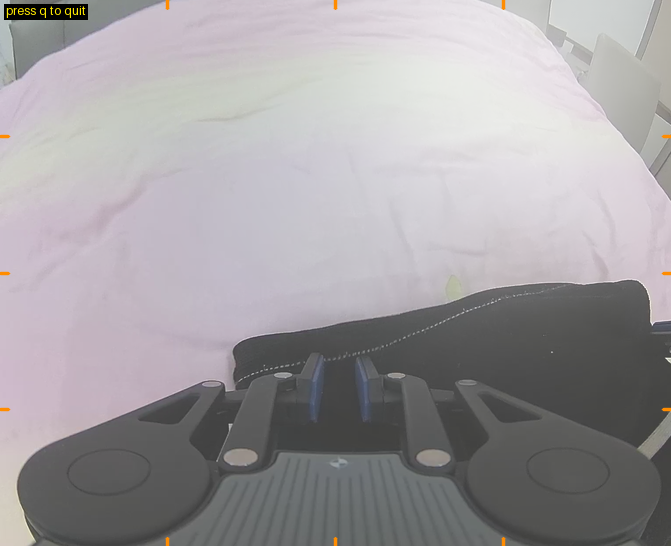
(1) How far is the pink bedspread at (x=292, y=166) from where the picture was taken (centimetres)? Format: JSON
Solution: {"estimate_cm": 28.0}
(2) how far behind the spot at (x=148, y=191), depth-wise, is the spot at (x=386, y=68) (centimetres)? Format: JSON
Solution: {"estimate_cm": 12.1}
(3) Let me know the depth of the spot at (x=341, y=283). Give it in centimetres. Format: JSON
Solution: {"estimate_cm": 21.9}
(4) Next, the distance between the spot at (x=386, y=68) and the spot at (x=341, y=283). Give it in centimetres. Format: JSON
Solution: {"estimate_cm": 34.1}
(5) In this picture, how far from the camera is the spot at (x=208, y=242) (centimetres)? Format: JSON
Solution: {"estimate_cm": 23.4}
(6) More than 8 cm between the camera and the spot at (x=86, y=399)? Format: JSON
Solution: {"estimate": true}
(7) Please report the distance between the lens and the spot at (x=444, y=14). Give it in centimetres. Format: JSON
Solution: {"estimate_cm": 47.6}
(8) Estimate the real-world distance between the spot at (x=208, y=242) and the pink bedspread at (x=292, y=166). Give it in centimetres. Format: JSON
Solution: {"estimate_cm": 10.3}
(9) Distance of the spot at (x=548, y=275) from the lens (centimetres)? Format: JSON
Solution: {"estimate_cm": 23.6}
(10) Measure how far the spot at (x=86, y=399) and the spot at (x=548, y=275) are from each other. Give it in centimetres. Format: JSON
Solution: {"estimate_cm": 36.7}
